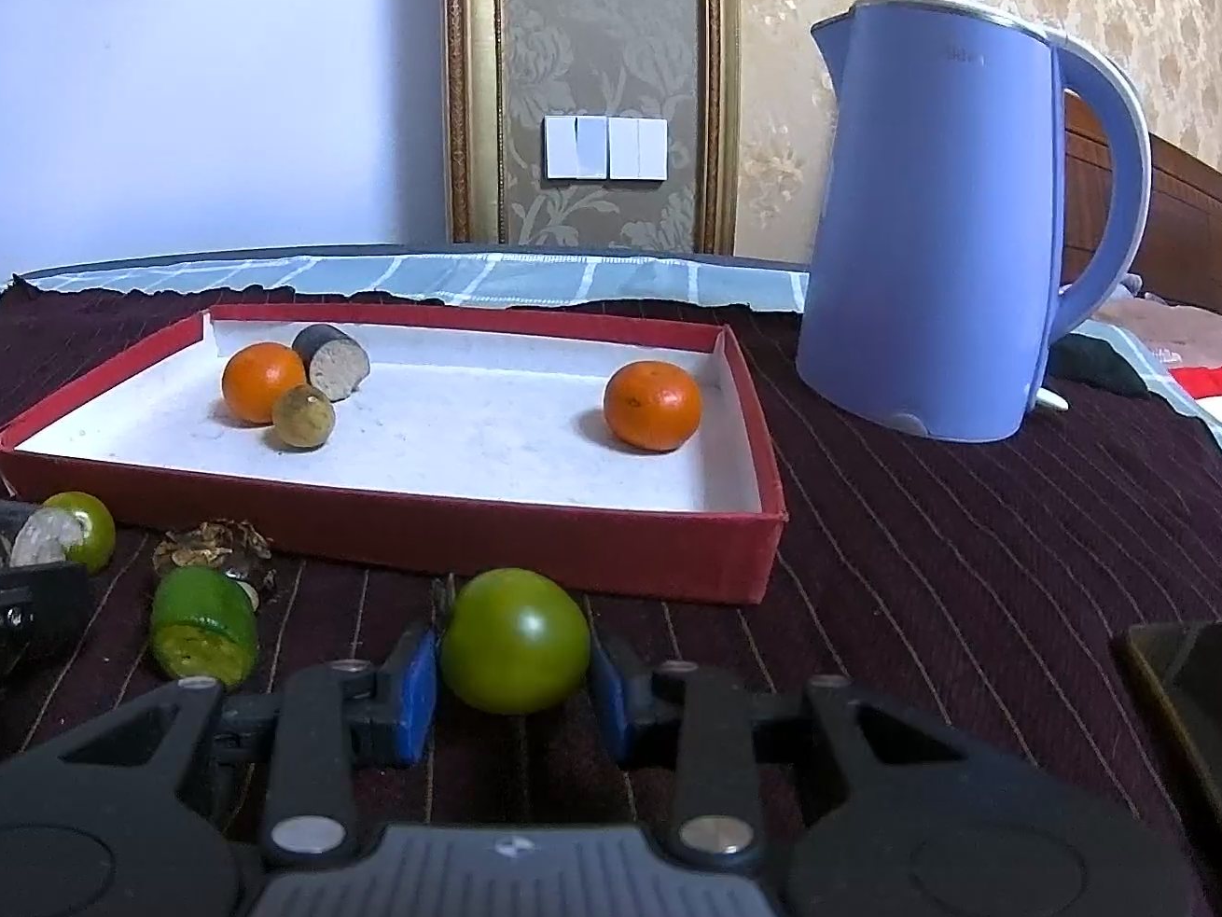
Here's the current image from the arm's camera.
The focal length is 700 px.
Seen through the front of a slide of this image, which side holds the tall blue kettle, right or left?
Right

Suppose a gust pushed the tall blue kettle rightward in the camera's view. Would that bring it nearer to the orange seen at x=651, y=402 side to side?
No

